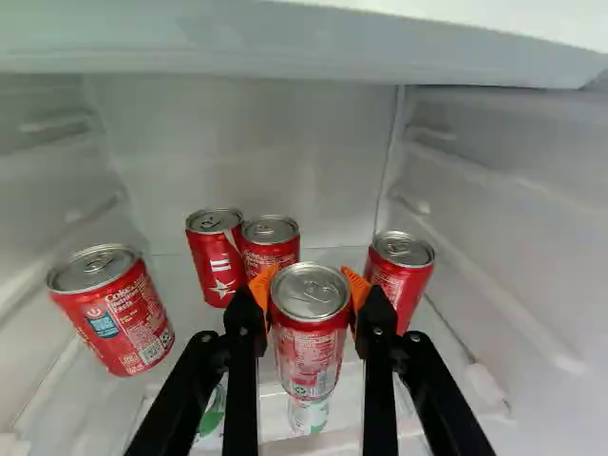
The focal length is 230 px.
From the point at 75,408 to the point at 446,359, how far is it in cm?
35.4

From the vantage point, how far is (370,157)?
358 millimetres

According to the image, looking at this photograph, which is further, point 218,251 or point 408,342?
point 218,251

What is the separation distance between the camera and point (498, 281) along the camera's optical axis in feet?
0.62

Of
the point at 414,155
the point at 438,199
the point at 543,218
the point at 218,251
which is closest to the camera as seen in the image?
the point at 543,218

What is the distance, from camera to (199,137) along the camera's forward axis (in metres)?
0.30

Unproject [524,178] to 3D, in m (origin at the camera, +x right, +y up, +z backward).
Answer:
(0.156, 0.044, -0.164)

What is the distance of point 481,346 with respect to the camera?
0.681 ft

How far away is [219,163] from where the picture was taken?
0.32 meters

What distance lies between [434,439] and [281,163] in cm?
33.1

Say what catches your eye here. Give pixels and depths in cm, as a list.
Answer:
- silver lid (310, 291): 15.3 cm

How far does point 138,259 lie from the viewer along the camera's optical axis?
0.17 metres

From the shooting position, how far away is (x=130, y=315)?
0.17 meters

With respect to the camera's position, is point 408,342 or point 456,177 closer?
point 408,342

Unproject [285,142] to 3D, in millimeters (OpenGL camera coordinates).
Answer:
(-40, 137, -328)

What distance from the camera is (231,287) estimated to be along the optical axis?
24.1cm

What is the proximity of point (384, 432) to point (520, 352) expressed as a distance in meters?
0.16

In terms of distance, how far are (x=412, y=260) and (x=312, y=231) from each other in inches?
9.22
